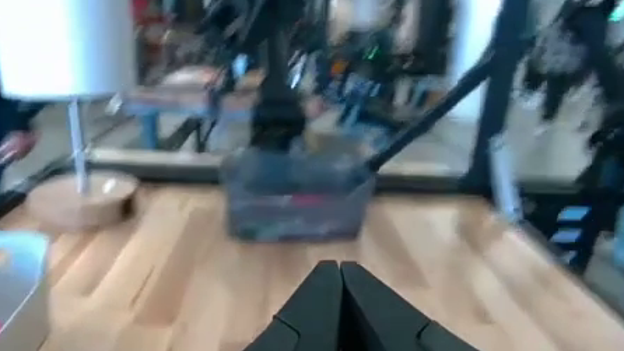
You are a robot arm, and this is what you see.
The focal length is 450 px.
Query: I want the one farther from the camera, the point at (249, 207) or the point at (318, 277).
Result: point at (249, 207)
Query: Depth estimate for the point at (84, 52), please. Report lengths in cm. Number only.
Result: 52.4
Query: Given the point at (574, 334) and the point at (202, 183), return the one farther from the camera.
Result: point at (202, 183)
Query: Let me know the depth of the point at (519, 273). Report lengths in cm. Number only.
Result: 54.3
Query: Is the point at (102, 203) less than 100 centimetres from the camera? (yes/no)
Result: yes
